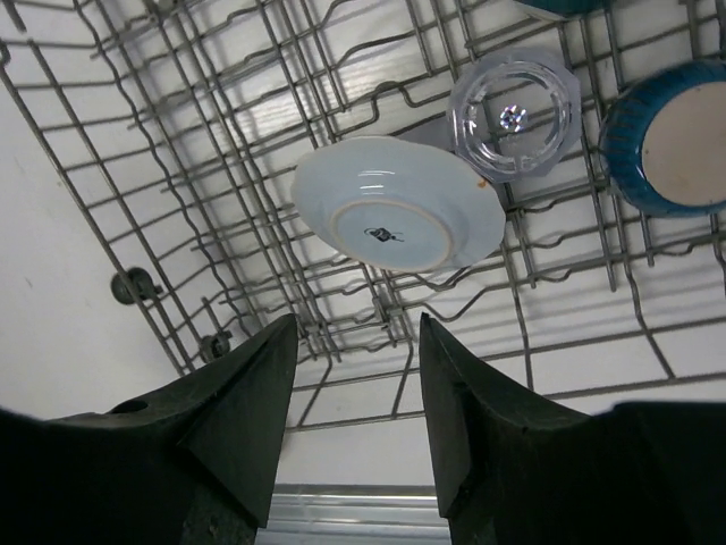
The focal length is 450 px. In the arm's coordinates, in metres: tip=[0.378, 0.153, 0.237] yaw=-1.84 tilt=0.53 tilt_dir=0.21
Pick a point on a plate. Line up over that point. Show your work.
Plate: at (399, 204)
Where the gripper would land: (425, 213)
Gap right in the picture ≈ -0.015 m
Gap up in the picture ≈ 0.006 m
Picture right, in the arm's axes = (cos(yaw), sin(yaw)) = (cos(-1.84), sin(-1.84)) = (-0.266, -0.964)
Picture up, in the arm's axes = (-sin(yaw), cos(yaw)) = (0.964, -0.266)
Move = gap right × picture right + gap up × picture up = -0.015 × (-0.266, -0.964) + 0.006 × (0.964, -0.266) = (0.010, 0.013) m
Target = tip + move = (0.378, 0.153) + (0.010, 0.013) = (0.388, 0.166) m
Distance to move = √(0.010² + 0.013²) = 0.016 m
Lined up before moving (within 0.02 m)? 0.016 < 0.02, so yes
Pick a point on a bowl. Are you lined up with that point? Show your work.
Bowl: at (664, 133)
Where the gripper would land: (425, 213)
Gap right in the picture ≈ 0.122 m
Gap up in the picture ≈ 0.050 m
Picture right, in the arm's axes = (cos(yaw), sin(yaw)) = (cos(-1.84), sin(-1.84)) = (-0.266, -0.964)
Picture up, in the arm's axes = (-sin(yaw), cos(yaw)) = (0.964, -0.266)
Move = gap right × picture right + gap up × picture up = 0.122 × (-0.266, -0.964) + 0.050 × (0.964, -0.266) = (0.016, -0.131) m
Target = tip + move = (0.378, 0.153) + (0.016, -0.131) = (0.394, 0.022) m
Distance to move = √(0.016² + (-0.131)²) = 0.132 m
Lined up (within 0.02 m)? 0.132 ≥ 0.02, so no
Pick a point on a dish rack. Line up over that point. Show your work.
Dish rack: at (172, 112)
Where the gripper would land: (425, 213)
Gap right in the picture ≈ -0.227 m
Gap up in the picture ≈ 0.051 m
Picture right, in the arm's axes = (cos(yaw), sin(yaw)) = (cos(-1.84), sin(-1.84)) = (-0.266, -0.964)
Picture up, in the arm's axes = (-sin(yaw), cos(yaw)) = (0.964, -0.266)
Move = gap right × picture right + gap up × picture up = -0.227 × (-0.266, -0.964) + 0.051 × (0.964, -0.266) = (0.110, 0.205) m
Target = tip + move = (0.378, 0.153) + (0.110, 0.205) = (0.488, 0.358) m
Distance to move = √(0.110² + 0.205²) = 0.233 m
Lined up before moving (within 0.02 m)? 0.233 ≥ 0.02, so no
